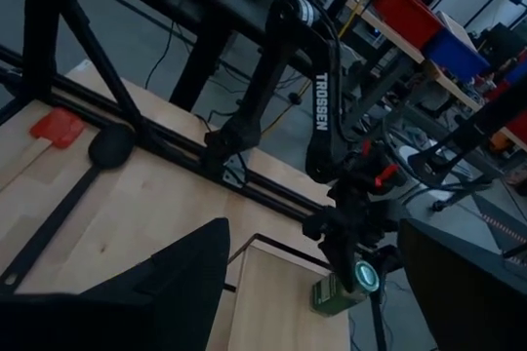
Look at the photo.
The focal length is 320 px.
If the lid were knocked straight sideways toward the closer of the photo's left and right edges, which edge would it head for, left or right?
Right.
Which way should the gripper drift, left or right, to bump into the lid?
Right.
